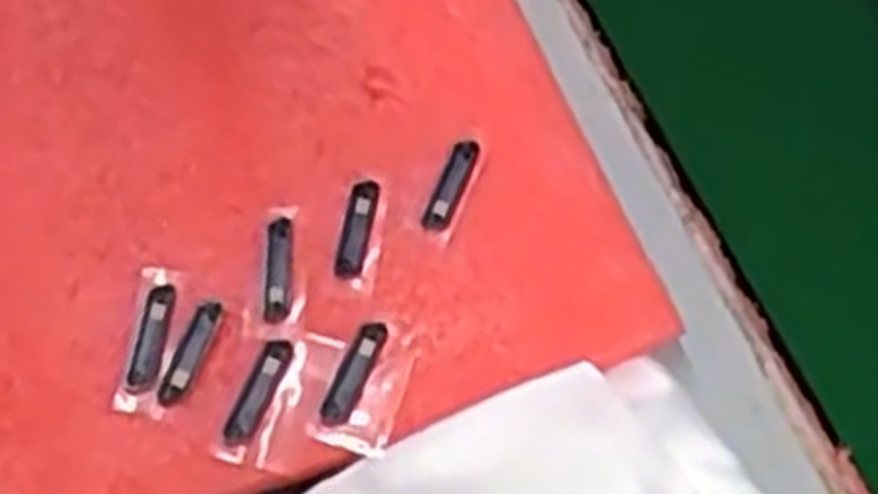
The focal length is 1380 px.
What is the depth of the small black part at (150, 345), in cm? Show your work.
Edges: (163, 283), (137, 395)
Real size ≈ 2.7 cm
Size in the image = √((163 - 137)² + (395 - 283)²) = 115 px
Distance from the camera = focal length · real size / size in the image = 1380 · 2.7 / 115 = 32.4 cm
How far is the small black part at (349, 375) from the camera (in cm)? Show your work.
Edges: (378, 322), (328, 428)
Real size ≈ 2.7 cm
Size in the image = √((378 - 328)² + (428 - 322)²) = 117 px
Distance from the camera = focal length · real size / size in the image = 1380 · 2.7 / 117 = 31.8 cm
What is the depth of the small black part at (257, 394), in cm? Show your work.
Edges: (285, 339), (230, 449)
Real size ≈ 2.8 cm
Size in the image = √((285 - 230)² + (449 - 339)²) = 123 px
Distance from the camera = focal length · real size / size in the image = 1380 · 2.8 / 123 = 31.4 cm
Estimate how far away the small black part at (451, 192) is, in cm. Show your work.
Edges: (472, 139), (431, 232)
Real size ≈ 2.6 cm
Size in the image = √((472 - 431)² + (232 - 139)²) = 102 px
Distance from the camera = focal length · real size / size in the image = 1380 · 2.6 / 102 = 35.2 cm
